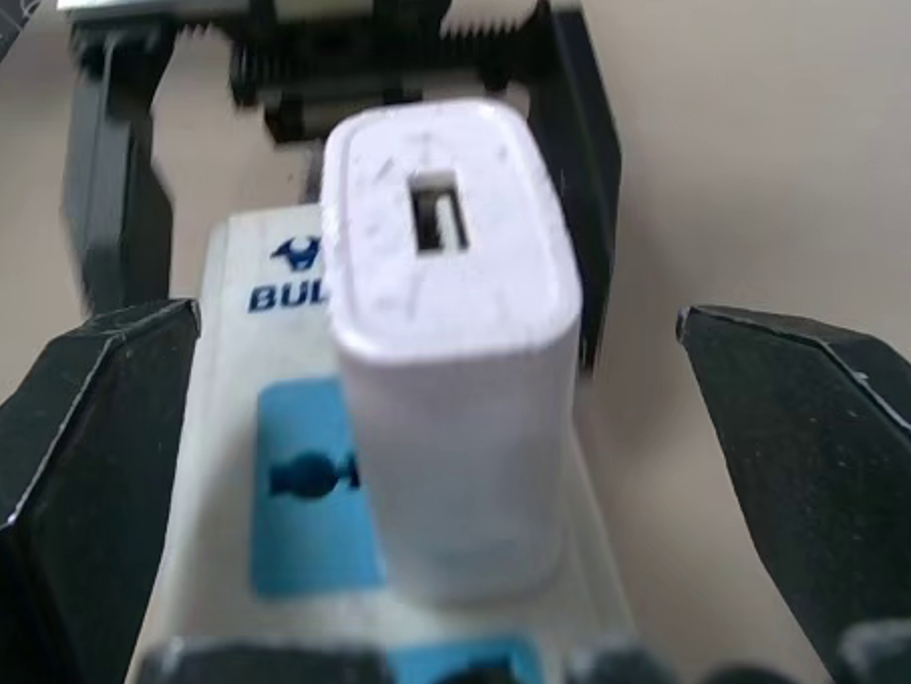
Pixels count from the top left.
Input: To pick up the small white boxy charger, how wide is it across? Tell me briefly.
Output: 2.2 centimetres or so.
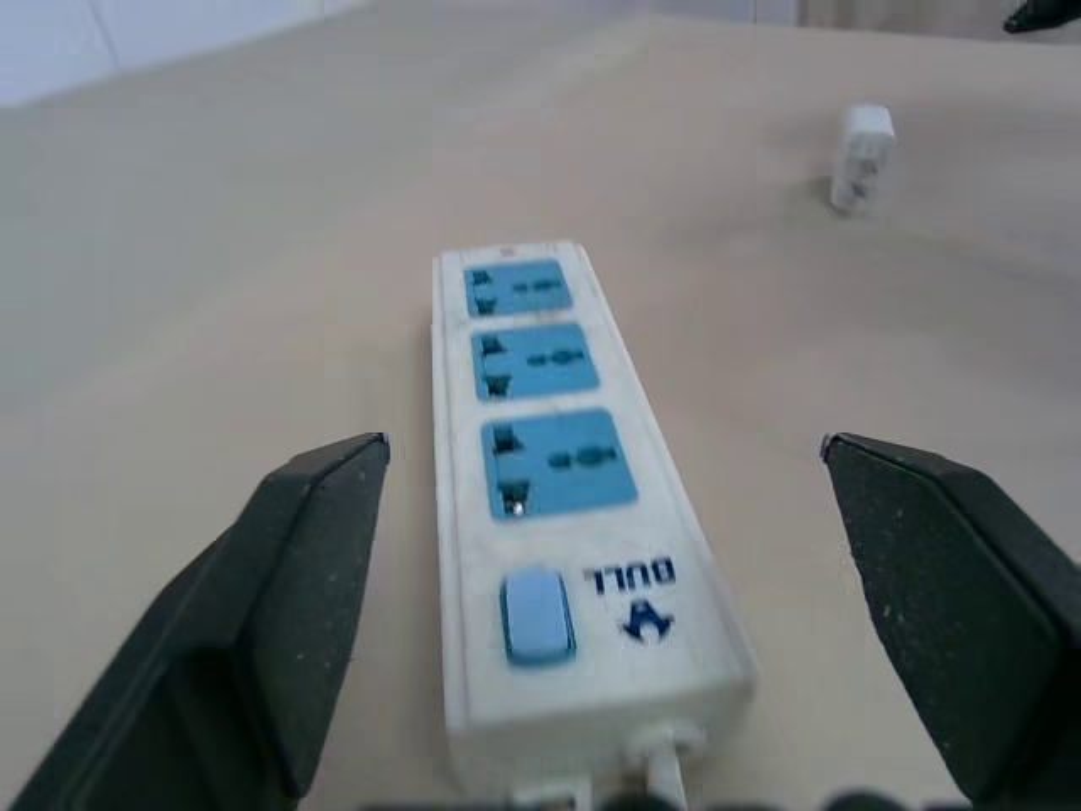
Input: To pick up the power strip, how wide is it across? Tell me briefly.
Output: 5.3 centimetres or so.
